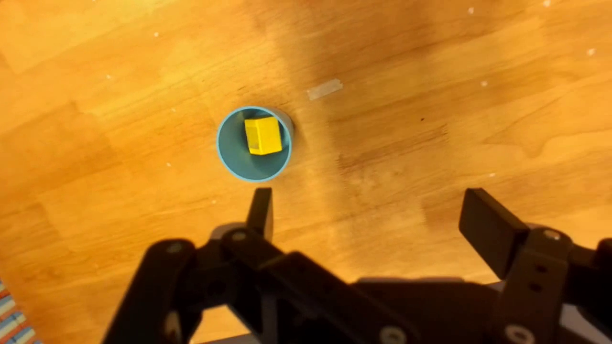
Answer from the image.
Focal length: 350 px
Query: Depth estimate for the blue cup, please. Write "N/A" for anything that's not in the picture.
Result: Around 40.7 cm
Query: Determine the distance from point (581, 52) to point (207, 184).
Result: Around 45.0 cm
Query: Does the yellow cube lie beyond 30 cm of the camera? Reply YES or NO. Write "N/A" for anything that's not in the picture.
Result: YES
